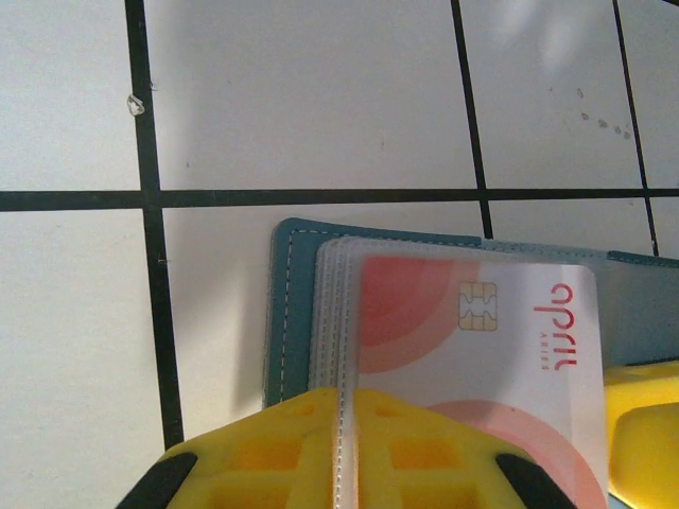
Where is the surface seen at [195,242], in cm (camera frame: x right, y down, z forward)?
(-3.2, -0.3, 9.5)

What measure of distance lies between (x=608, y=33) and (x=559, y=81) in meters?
0.05

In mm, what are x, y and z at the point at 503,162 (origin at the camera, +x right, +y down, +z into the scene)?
(57, -32, 143)

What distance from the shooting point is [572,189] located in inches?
6.27

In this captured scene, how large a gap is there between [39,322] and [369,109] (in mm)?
95

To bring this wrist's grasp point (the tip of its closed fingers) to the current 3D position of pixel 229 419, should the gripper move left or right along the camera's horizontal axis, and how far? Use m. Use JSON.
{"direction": "left", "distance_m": 0.026}

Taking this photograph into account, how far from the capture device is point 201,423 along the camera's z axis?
0.09 m

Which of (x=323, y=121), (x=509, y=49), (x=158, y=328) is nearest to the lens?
(x=158, y=328)

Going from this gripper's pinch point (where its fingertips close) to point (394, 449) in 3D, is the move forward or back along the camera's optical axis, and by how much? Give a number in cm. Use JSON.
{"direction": "back", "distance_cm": 2.5}

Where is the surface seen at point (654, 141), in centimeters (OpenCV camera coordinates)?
(14.5, -5.3, 19.0)

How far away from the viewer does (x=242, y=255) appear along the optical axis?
0.10 meters

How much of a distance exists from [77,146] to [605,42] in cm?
20.7

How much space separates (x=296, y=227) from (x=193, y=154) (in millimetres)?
29

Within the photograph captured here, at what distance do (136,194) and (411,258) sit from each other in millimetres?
65

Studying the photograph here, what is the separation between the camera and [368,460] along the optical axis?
0.06 m

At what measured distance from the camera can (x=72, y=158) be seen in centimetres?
8.5

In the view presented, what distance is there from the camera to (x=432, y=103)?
5.17 inches

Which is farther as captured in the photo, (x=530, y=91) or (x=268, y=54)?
(x=530, y=91)

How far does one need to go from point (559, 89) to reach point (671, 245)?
9.1 cm

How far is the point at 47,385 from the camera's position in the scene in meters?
0.08

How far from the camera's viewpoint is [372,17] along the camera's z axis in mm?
124

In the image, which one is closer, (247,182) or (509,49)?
(247,182)

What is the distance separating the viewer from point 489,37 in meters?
0.15

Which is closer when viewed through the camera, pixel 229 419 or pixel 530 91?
pixel 229 419

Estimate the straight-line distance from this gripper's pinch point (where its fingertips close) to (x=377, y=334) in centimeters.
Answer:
1.8

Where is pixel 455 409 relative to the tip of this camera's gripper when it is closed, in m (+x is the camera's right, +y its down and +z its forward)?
(0.026, 0.002, 0.005)

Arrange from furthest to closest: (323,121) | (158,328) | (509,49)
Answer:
(509,49) > (323,121) > (158,328)
